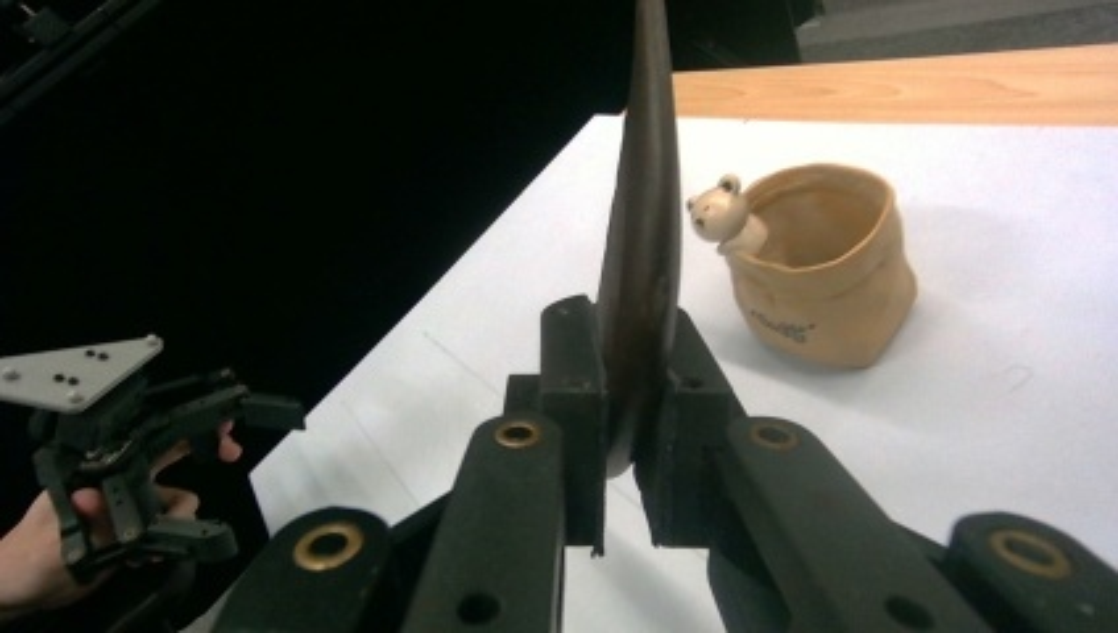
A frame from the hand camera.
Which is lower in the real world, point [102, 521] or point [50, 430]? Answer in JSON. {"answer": "point [102, 521]"}
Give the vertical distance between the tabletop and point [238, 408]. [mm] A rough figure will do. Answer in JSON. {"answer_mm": 106}
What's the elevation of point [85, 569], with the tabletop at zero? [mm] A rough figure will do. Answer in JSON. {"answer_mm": 138}
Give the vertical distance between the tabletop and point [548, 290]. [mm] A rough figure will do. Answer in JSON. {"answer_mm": 0}
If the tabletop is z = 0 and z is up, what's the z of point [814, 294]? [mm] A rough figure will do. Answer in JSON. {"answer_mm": 62}
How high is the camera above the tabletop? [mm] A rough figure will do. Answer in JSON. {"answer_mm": 262}
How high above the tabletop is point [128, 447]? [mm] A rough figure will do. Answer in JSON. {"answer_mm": 147}
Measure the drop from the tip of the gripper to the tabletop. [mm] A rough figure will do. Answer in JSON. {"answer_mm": 186}
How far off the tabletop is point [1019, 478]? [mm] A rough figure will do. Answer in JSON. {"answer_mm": 0}
